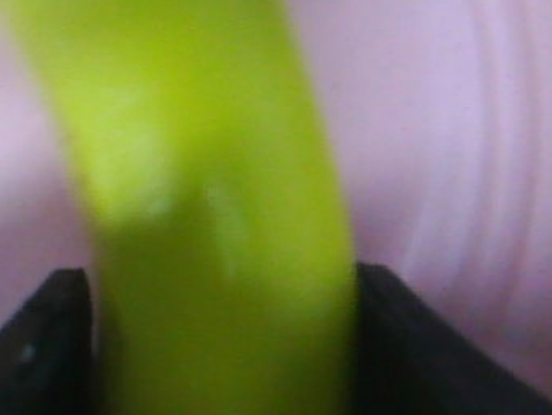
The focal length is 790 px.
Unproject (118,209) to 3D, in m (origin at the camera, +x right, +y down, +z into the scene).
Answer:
(-0.021, 0.000, 0.105)

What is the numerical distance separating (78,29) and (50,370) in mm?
44

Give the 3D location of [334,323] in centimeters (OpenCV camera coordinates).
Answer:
(0.8, 1.5, 11.0)

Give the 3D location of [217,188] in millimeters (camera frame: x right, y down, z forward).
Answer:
(-8, -3, 104)

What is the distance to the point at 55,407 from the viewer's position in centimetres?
8.8

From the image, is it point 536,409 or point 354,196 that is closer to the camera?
point 536,409

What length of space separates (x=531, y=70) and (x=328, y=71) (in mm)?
31

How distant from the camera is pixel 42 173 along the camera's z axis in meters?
0.123

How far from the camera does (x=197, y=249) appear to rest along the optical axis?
0.337ft

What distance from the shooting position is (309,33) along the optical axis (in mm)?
121

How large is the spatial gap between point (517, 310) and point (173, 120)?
2.44 inches

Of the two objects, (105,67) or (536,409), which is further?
(105,67)

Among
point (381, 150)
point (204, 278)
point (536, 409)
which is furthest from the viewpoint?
point (381, 150)

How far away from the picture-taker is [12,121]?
121 mm

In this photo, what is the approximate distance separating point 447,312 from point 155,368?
0.048 meters

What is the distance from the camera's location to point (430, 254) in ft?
0.413

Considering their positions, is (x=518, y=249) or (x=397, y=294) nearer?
(x=397, y=294)

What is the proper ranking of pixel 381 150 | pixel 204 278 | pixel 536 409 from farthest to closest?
pixel 381 150
pixel 204 278
pixel 536 409

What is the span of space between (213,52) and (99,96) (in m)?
0.016

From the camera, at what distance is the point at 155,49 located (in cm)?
10.3

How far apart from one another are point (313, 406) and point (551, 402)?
3.5 cm

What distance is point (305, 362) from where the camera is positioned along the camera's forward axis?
0.107m

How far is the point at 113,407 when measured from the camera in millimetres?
109
